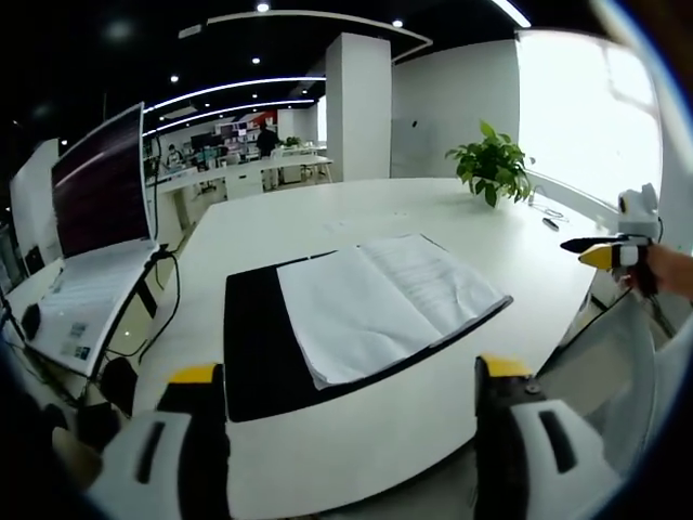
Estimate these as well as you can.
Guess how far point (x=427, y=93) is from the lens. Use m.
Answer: 2.65 meters.
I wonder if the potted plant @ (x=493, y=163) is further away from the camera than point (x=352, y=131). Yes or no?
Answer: No.
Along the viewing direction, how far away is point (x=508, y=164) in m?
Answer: 0.71 meters.
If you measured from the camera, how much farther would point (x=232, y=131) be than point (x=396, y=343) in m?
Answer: 3.72 meters.
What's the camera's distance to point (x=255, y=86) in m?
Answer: 4.31 meters.
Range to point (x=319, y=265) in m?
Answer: 0.47 meters.
